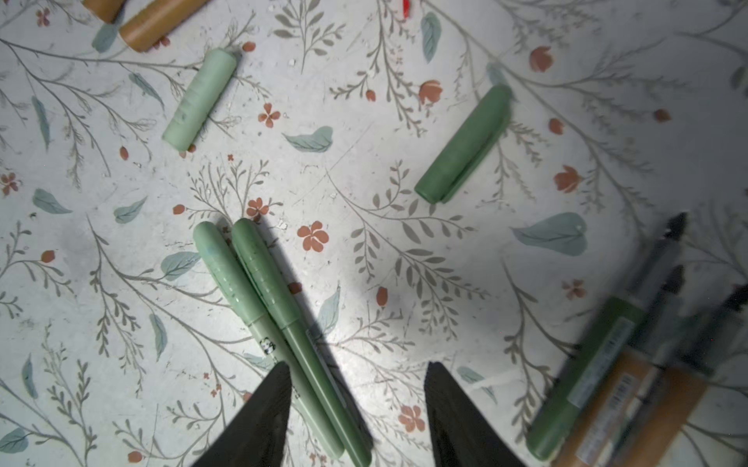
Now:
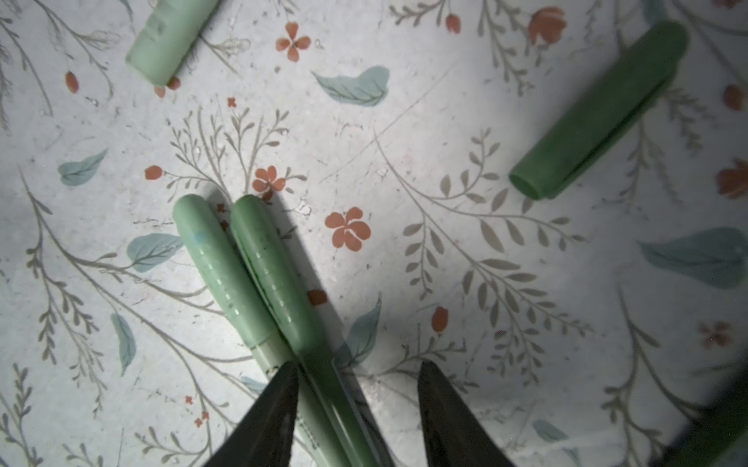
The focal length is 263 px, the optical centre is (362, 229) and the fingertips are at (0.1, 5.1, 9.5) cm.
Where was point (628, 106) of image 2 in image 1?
[482, 138]
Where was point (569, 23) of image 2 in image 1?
[444, 89]
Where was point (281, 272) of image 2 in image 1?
[267, 270]
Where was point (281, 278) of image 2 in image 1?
[266, 273]
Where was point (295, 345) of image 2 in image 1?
[280, 322]
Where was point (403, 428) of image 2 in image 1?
[364, 383]
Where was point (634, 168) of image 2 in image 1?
[500, 177]
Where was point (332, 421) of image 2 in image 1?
[310, 379]
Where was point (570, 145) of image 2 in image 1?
[448, 166]
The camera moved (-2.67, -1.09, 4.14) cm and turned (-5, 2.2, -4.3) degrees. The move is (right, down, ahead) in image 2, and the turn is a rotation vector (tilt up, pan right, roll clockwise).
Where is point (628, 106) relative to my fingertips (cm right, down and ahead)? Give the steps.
In image 1: (482, 138)
Lens distortion: small
Without the rotation = (482, 138) rotated by (5, -2.2, 4.3) degrees = (481, 122)
Parallax in x = 481 - 628 = -147 px
Pixels from centre = 481 - 362 = 119 px
Depth = (focal length * move right - pixels from centre * move ahead) / parallax = (263 * (-2.67) - 119 * 4.14) / (-147) = (-702.21 - 492.66) / (-147) = -1194.87 / (-147) = 8.1 cm
Right of the camera ≈ 8.2 cm
Down from the camera ≈ -3.6 cm
Offset = (right, down, depth) - fingertips = (8.2, -3.6, 8.1) - (0.1, 5.1, 9.5) = (8.1, -8.7, -1.4) cm
If I closed now, would that point be between the fingertips? no
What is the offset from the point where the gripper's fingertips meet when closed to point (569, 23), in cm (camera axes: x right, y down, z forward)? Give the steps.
In image 1: (444, 89)
Lens distortion: small
Without the rotation = (444, 89) rotated by (5, -2.2, 4.3) degrees = (448, 67)
Parallax in x = 448 - 569 = -121 px
Pixels from centre = 448 - 362 = 86 px
Depth = (focal length * move right - pixels from centre * move ahead) / parallax = (263 * (-2.67) - 86 * 4.14) / (-121) = (-702.21 - 356.04) / (-121) = -1058.25 / (-121) = 8.7 cm
Right of the camera ≈ 7.0 cm
Down from the camera ≈ -6.4 cm
Offset = (right, down, depth) - fingertips = (7.0, -6.4, 8.7) - (0.1, 5.1, 9.5) = (6.9, -11.5, -0.8) cm
If I closed now, would that point be between the fingertips? no
